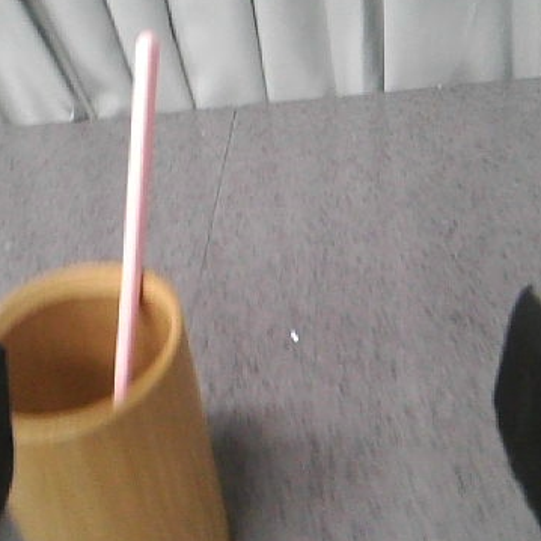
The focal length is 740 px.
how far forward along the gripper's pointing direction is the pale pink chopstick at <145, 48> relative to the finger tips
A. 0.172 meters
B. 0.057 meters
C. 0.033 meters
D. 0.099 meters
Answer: A
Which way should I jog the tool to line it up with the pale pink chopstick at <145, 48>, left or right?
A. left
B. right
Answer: A
